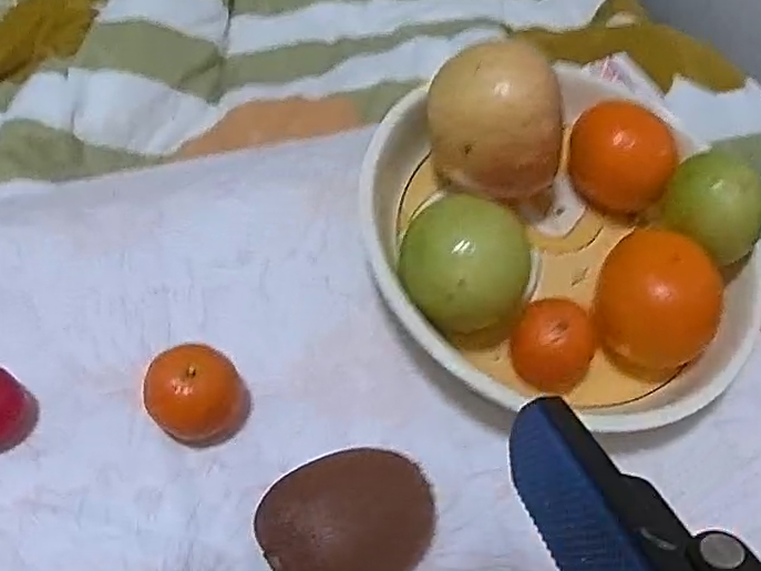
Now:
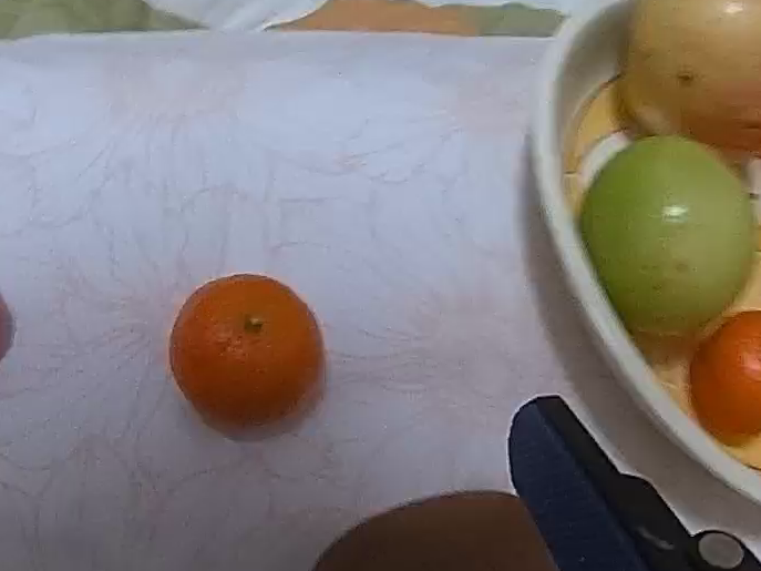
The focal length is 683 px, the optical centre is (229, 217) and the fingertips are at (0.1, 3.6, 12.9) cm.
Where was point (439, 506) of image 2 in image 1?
[332, 460]
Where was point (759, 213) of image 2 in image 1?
[554, 226]
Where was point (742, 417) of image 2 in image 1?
[551, 373]
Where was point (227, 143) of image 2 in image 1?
[158, 259]
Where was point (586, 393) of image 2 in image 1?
[434, 378]
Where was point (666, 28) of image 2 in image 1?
[449, 114]
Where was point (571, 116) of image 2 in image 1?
[396, 191]
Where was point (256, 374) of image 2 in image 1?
[199, 403]
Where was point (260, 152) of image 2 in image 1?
[182, 261]
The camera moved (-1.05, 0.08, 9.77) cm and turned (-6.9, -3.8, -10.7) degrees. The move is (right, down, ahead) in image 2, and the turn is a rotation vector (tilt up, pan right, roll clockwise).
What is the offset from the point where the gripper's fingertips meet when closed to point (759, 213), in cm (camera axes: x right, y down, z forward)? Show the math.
Same point in image 1: (554, 226)
Lens distortion: too large to triangulate
Depth: about 19.2 cm
Right of the camera: about 19.2 cm
Down from the camera: about -0.1 cm
Offset = (right, down, depth) - fingertips = (19.2, -0.1, 19.2) - (0.1, 3.6, 12.9) = (19.1, -3.7, 6.3) cm
Between the fingers? no
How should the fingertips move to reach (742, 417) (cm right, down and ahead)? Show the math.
Same point in image 1: (551, 373)
Lens distortion: too large to triangulate
Depth: about 13.8 cm
Right of the camera: about 13.7 cm
Down from the camera: about 5.3 cm
Offset = (right, down, depth) - fingertips = (13.7, 5.3, 13.8) - (0.1, 3.6, 12.9) = (13.6, 1.7, 0.9) cm
Between the fingers? no
